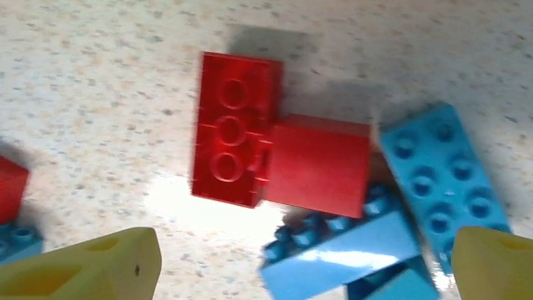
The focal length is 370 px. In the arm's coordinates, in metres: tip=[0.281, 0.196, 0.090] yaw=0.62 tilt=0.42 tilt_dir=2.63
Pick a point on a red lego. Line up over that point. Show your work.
Red lego: at (320, 155)
Where the gripper would land: (327, 190)
Error right in the picture ~ -0.004 m
Error up in the picture ~ 0.014 m
Picture right, in the arm's axes = (cos(yaw), sin(yaw)) = (cos(0.62), sin(0.62)) = (0.814, 0.581)
Picture up, in the arm's axes = (-sin(yaw), cos(yaw)) = (-0.581, 0.814)
Move = error right * picture right + error up * picture up = -0.004 * (0.814, 0.581) + 0.014 * (-0.581, 0.814) = (-0.011, 0.009) m
New position = tip + move = (0.281, 0.196) + (-0.011, 0.009) = (0.270, 0.205) m
Length of the move = sqrt((-0.011)**2 + 0.009**2) = 0.014 m
Already lined up (within 0.02 m)? 0.014 < 0.02, so yes
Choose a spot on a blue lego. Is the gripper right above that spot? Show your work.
Blue lego: at (313, 259)
Where the gripper would land: (327, 190)
Error right in the picture ~ -0.006 m
Error up in the picture ~ -0.029 m
Picture right, in the arm's axes = (cos(yaw), sin(yaw)) = (cos(0.62), sin(0.62)) = (0.814, 0.581)
Picture up, in the arm's axes = (-sin(yaw), cos(yaw)) = (-0.581, 0.814)
Move = error right * picture right + error up * picture up = -0.006 * (0.814, 0.581) + (-0.029) * (-0.581, 0.814) = (0.012, -0.027) m
New position = tip + move = (0.281, 0.196) + (0.012, -0.027) = (0.293, 0.169) m
Length of the move = sqrt(0.012**2 + (-0.027)**2) = 0.030 m
Lined up (within 0.02 m)? 0.030 >= 0.02, so no
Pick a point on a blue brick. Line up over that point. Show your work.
Blue brick: at (442, 180)
Where the gripper would land: (327, 190)
Error right in the picture ~ 0.043 m
Error up in the picture ~ 0.002 m
Picture right, in the arm's axes = (cos(yaw), sin(yaw)) = (cos(0.62), sin(0.62)) = (0.814, 0.581)
Picture up, in the arm's axes = (-sin(yaw), cos(yaw)) = (-0.581, 0.814)
Move = error right * picture right + error up * picture up = 0.043 * (0.814, 0.581) + 0.002 * (-0.581, 0.814) = (0.034, 0.027) m
New position = tip + move = (0.281, 0.196) + (0.034, 0.027) = (0.315, 0.223) m
Length of the move = sqrt(0.034**2 + 0.027**2) = 0.043 m
Already lined up (within 0.02 m)? 0.043 >= 0.02, so no
